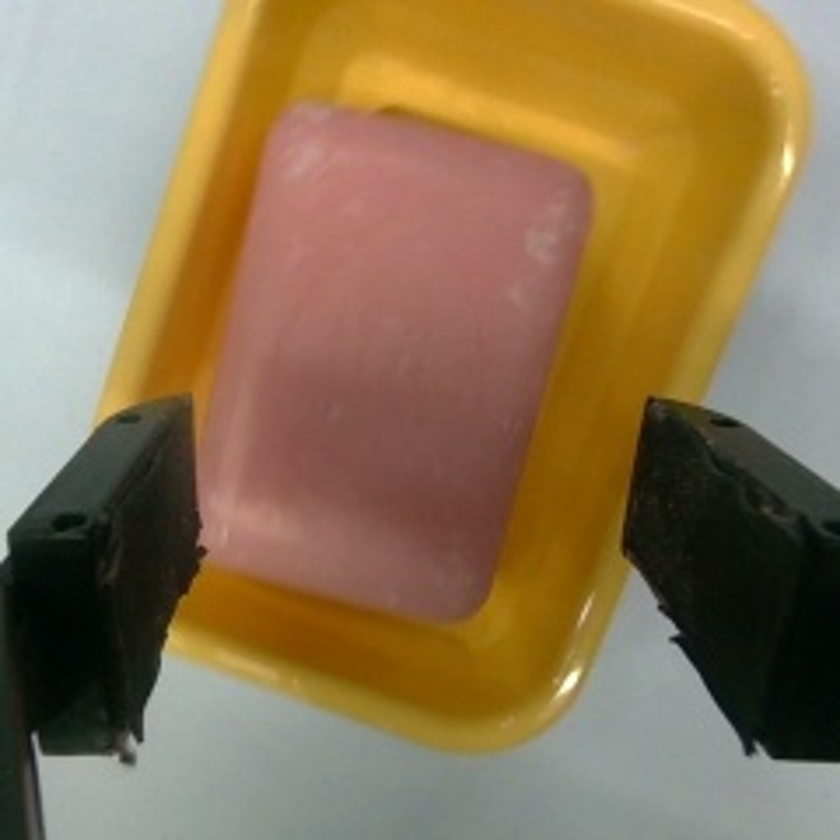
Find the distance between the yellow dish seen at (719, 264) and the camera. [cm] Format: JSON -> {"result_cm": 11.7}
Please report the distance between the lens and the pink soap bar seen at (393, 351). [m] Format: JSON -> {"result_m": 0.116}
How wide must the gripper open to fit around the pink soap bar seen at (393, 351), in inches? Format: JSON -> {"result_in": 2.0}
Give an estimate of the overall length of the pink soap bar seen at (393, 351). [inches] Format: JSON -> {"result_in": 3.0}
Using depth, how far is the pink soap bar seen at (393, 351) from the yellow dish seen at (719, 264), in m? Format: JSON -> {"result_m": 0.053}
